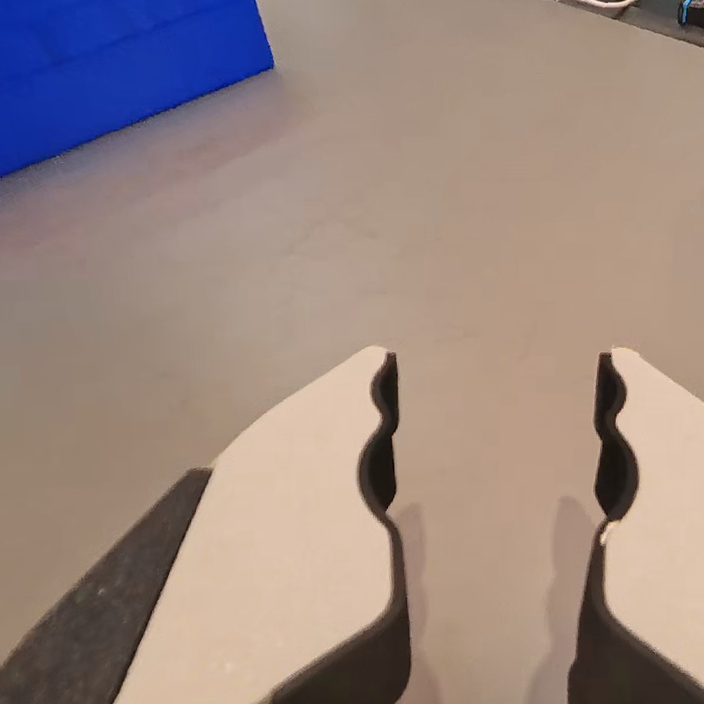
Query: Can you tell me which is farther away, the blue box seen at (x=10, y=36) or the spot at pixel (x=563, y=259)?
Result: blue box seen at (x=10, y=36)
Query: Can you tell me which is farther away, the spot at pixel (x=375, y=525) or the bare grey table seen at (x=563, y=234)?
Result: bare grey table seen at (x=563, y=234)
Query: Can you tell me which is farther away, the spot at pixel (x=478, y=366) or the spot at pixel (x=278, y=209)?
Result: spot at pixel (x=278, y=209)
